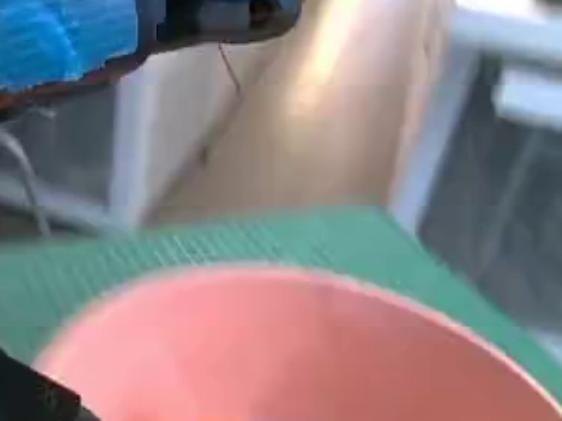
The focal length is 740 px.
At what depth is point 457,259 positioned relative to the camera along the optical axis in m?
1.33

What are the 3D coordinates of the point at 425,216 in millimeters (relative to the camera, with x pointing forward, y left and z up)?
(1285, -234, -12)

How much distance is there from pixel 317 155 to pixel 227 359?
1589 mm

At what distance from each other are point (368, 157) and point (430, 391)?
5.344 ft

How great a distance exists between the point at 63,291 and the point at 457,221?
940 mm

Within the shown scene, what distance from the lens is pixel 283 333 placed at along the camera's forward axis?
0.33 meters

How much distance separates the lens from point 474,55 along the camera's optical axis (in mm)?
1106

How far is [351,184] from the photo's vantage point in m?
1.80

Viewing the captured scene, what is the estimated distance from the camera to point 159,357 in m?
0.30

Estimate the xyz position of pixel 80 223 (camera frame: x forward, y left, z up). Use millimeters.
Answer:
(1509, 418, -26)

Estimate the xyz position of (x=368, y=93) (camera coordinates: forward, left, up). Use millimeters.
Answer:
(2299, -250, 342)

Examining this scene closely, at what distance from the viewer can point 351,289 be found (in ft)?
1.09

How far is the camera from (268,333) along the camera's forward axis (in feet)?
1.09

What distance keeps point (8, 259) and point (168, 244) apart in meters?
0.11

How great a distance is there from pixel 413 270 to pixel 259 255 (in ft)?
0.38

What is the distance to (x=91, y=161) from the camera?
1.45 meters

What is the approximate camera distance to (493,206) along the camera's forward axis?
1.26 m
